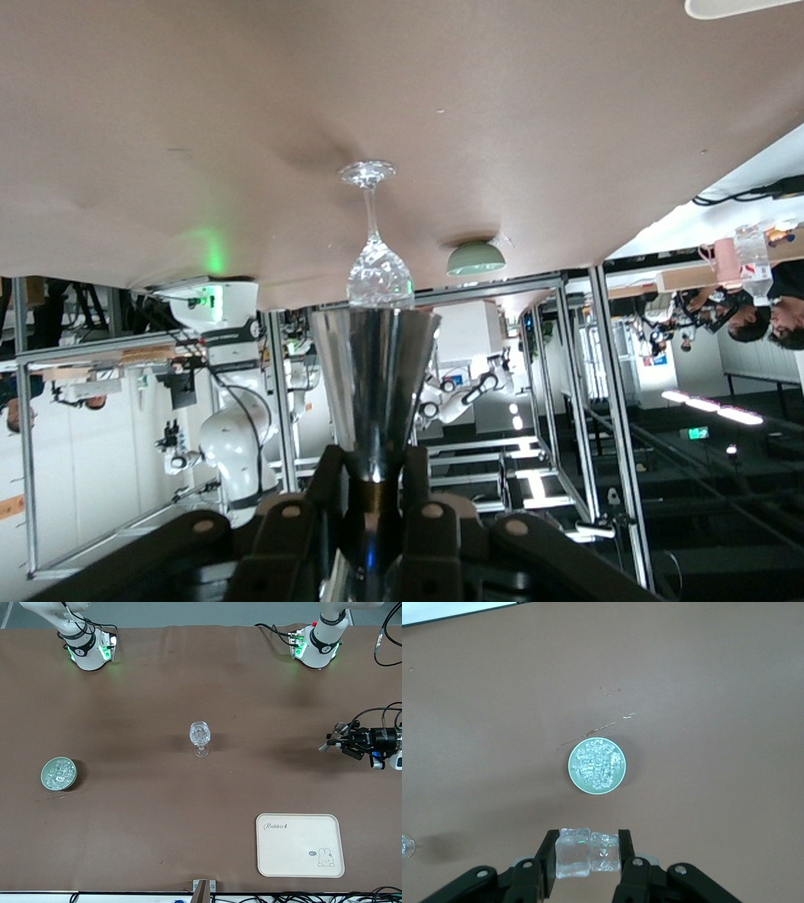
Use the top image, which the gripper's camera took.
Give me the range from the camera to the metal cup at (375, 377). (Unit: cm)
Maybe 13.3 centimetres.
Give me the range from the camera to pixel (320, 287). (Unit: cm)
Maybe 145.3 centimetres.
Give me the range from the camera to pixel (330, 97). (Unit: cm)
Maybe 40.8 centimetres.
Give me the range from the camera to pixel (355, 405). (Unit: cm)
Maybe 13.5 centimetres.
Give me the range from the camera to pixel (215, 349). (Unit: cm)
Maybe 110.2 centimetres.
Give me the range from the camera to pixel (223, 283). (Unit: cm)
Maybe 109.5 centimetres.
